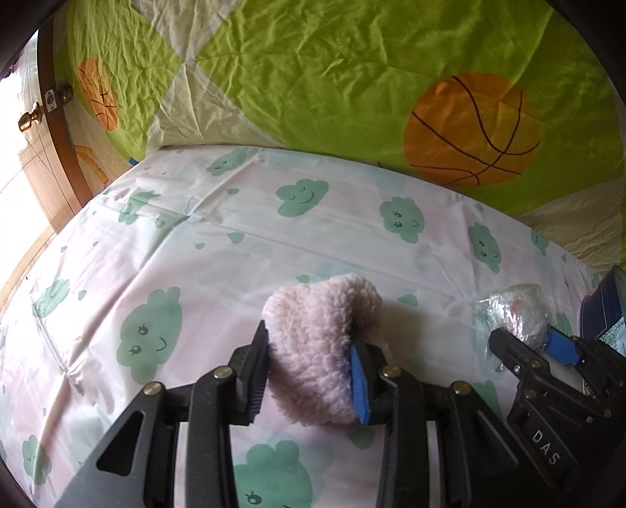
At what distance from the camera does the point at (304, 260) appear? 16.7 centimeters
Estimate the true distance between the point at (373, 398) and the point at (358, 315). 4.9 centimeters
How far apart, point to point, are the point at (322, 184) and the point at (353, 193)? 3.3 centimeters
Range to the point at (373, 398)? 7.0 centimeters
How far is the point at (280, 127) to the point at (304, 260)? 16.7 centimeters
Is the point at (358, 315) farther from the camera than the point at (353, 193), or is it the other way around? the point at (353, 193)
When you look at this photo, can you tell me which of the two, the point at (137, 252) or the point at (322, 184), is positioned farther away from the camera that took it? the point at (322, 184)
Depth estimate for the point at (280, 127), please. 23.3 centimeters
